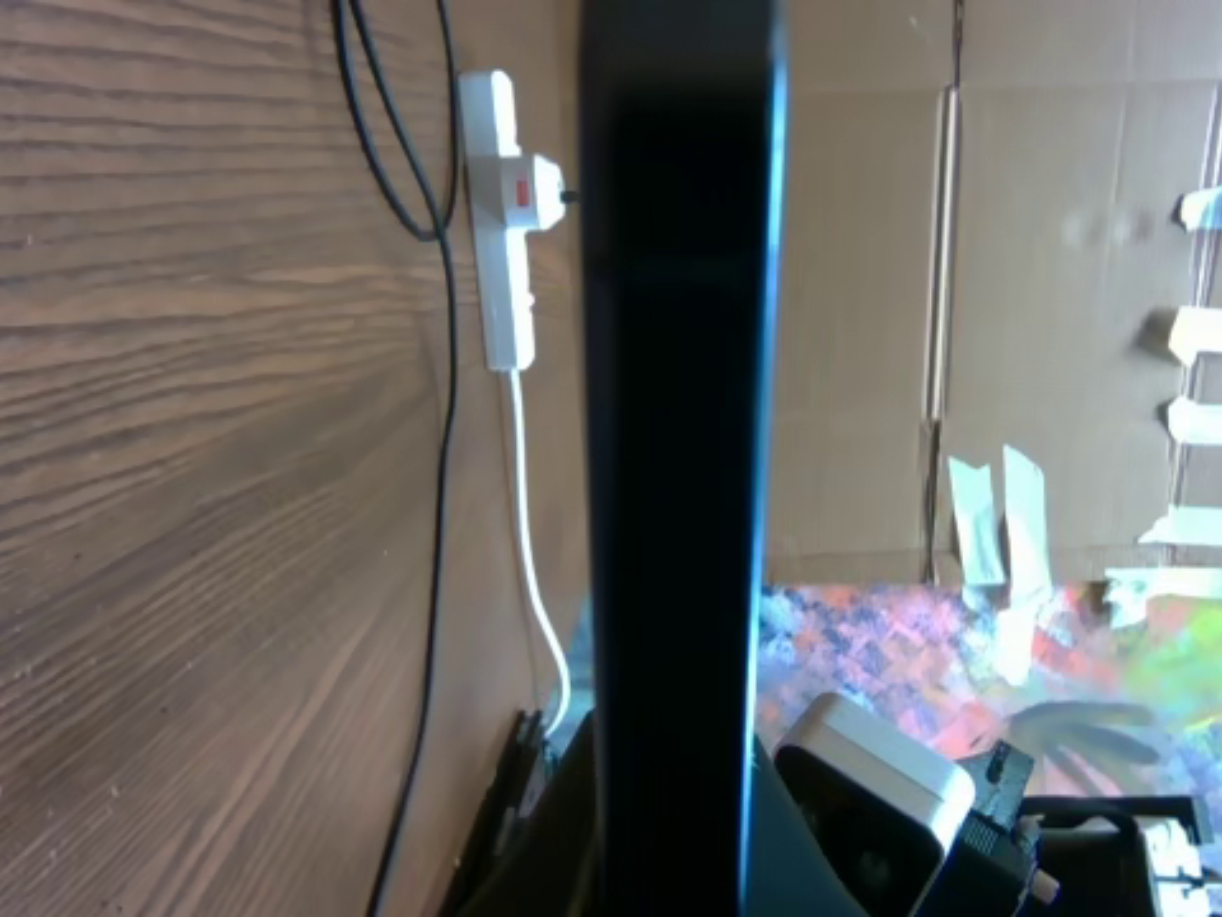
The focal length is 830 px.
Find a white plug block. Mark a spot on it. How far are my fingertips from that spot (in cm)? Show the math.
Where the fingertips would meet: at (673, 753), depth ≈ 9.5 cm
White plug block: at (518, 205), depth ≈ 56.6 cm
Ahead = object depth − fingertip depth = 56.6 − 9.5 = 47.1 cm
Right of the fingertips ≈ -11.1 cm
Down from the fingertips ≈ -20.8 cm
Straight-line distance = √(ahead² + right² + down²) = √(47.1² + (-11.1)² + (-20.8)²) = 52.7 cm
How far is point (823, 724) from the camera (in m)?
0.19
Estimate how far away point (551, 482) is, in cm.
81.6
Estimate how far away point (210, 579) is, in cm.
26.8
